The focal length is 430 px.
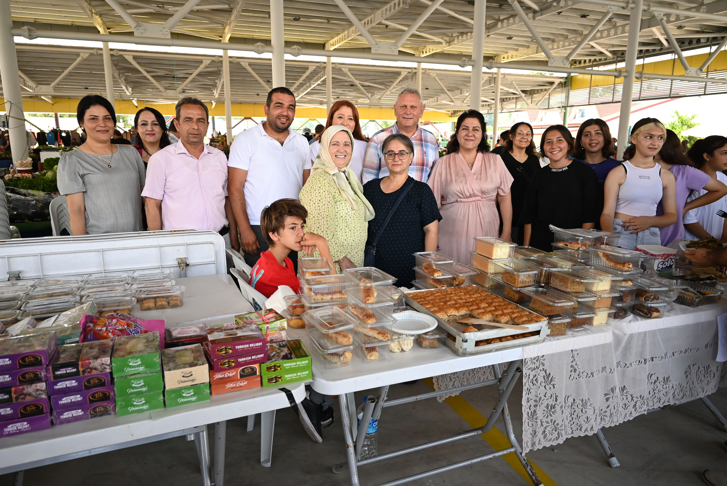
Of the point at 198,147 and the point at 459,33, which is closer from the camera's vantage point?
the point at 198,147

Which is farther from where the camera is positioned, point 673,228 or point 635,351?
point 673,228

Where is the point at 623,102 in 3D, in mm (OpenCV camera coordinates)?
(6240, -3376, 10430)

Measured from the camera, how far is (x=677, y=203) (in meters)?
3.51

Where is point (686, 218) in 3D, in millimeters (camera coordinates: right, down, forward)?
(2896, -216, 3895)

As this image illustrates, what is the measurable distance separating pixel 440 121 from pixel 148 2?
85.2 feet

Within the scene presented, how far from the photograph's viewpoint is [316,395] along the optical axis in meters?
2.61

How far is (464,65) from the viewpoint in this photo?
9438mm

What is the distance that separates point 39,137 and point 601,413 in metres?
15.8

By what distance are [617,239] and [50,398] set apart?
269cm

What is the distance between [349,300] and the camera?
1.86m

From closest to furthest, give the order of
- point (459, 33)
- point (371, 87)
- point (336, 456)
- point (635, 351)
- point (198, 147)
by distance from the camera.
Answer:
point (635, 351), point (336, 456), point (198, 147), point (459, 33), point (371, 87)

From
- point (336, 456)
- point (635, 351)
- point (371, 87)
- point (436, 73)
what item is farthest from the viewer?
point (371, 87)

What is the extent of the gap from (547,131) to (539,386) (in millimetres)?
2243

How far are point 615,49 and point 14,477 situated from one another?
1871 cm

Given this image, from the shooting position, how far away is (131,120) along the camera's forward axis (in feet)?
98.8

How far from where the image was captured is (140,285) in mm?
2268

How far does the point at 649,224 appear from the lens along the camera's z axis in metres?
3.15

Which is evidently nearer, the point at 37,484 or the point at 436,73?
the point at 37,484

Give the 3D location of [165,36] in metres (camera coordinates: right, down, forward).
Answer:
(-3.27, -3.42, 7.18)

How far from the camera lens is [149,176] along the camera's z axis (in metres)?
3.01

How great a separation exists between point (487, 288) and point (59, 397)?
1.83 metres

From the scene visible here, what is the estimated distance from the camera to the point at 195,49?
13.7 metres
